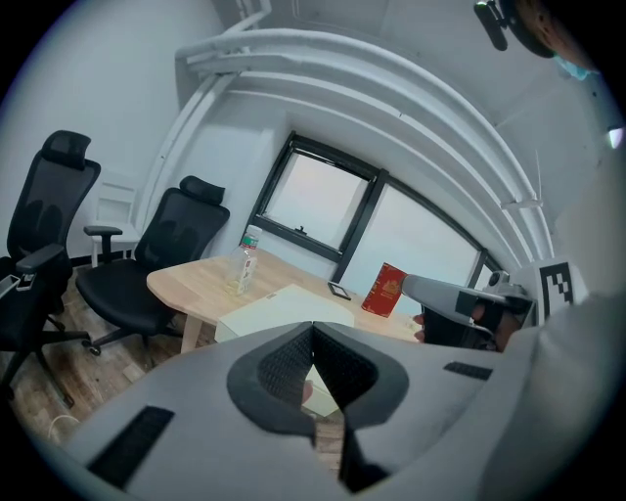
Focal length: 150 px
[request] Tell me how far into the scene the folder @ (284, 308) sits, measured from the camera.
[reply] 345mm.
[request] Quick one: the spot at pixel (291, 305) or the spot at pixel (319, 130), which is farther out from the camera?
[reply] The spot at pixel (319, 130).
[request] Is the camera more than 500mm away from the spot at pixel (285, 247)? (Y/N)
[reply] Y.
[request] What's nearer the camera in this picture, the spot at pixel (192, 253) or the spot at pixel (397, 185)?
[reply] The spot at pixel (192, 253).
